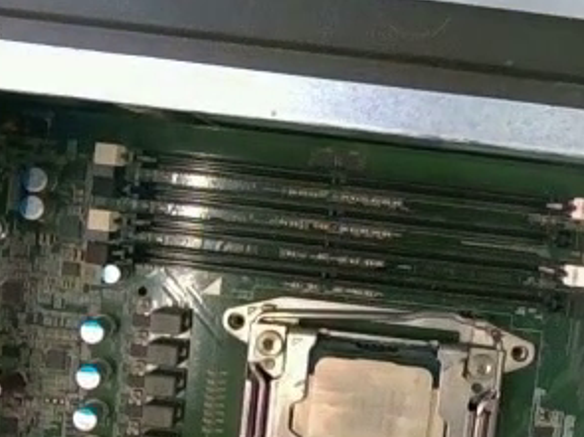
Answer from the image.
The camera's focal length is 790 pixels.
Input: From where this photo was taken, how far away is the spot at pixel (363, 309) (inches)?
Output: 10.2 in.
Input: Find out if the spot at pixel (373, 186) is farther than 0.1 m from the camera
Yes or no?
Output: Yes.
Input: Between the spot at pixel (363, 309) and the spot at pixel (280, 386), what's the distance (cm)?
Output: 3.7 cm.
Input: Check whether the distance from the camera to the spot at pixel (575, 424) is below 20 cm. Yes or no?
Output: No.
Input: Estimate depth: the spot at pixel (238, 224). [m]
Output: 0.264 m.
